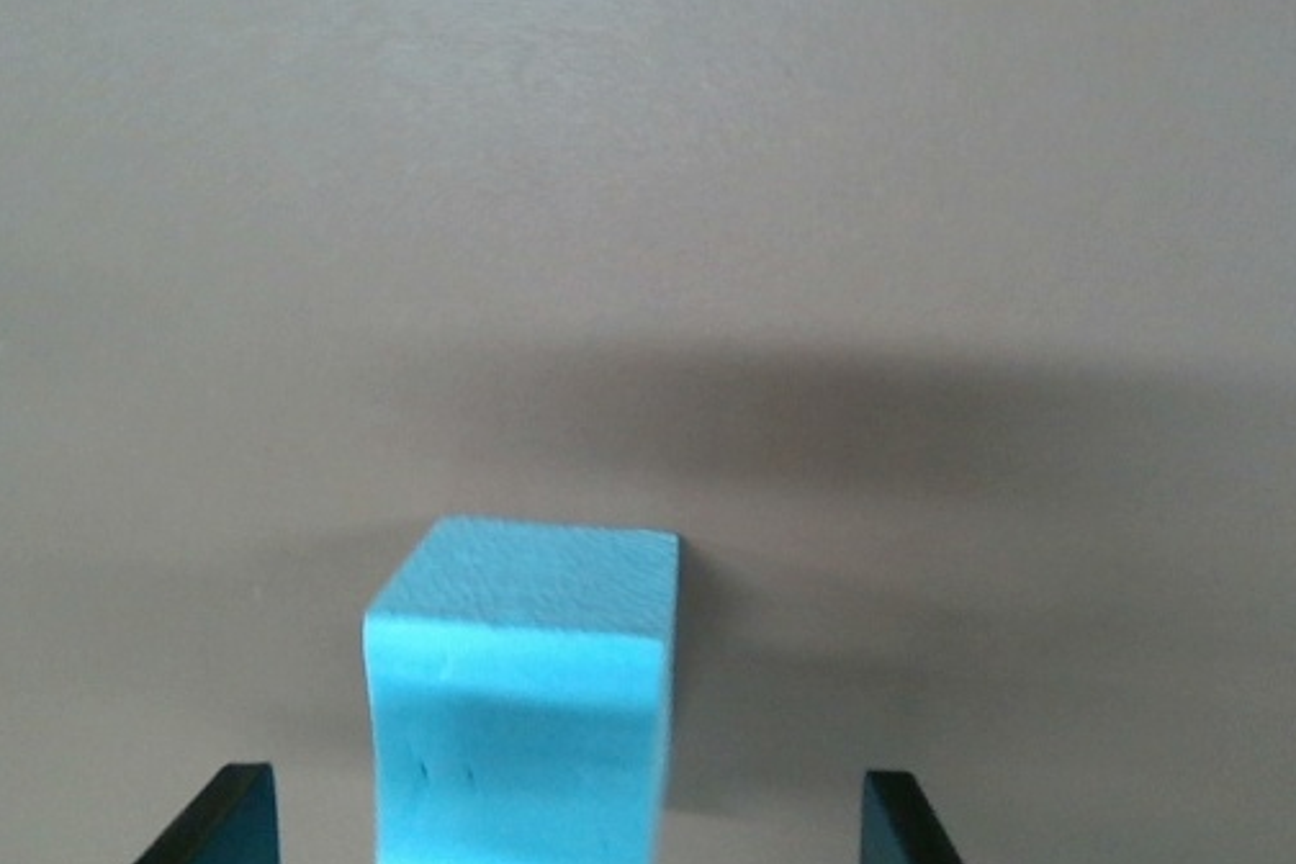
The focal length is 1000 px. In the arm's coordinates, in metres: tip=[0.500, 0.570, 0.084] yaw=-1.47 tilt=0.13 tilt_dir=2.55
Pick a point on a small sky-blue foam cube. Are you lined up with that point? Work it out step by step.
Small sky-blue foam cube: at (520, 633)
Where the gripper would land: (603, 690)
Error right in the picture ≈ -0.017 m
Error up in the picture ≈ 0.012 m
Picture right, in the arm's axes = (cos(yaw), sin(yaw)) = (cos(-1.47), sin(-1.47)) = (0.101, -0.995)
Picture up, in the arm's axes = (-sin(yaw), cos(yaw)) = (0.995, 0.101)
Move = error right * picture right + error up * picture up = -0.017 * (0.101, -0.995) + 0.012 * (0.995, 0.101) = (0.010, 0.018) m
Target = tip + move = (0.500, 0.570) + (0.010, 0.018) = (0.510, 0.588) m
Length of the move = sqrt(0.010^2 + 0.018^2) = 0.021 m
Lined up (within 0.02 m)? 0.021 >= 0.02, so no
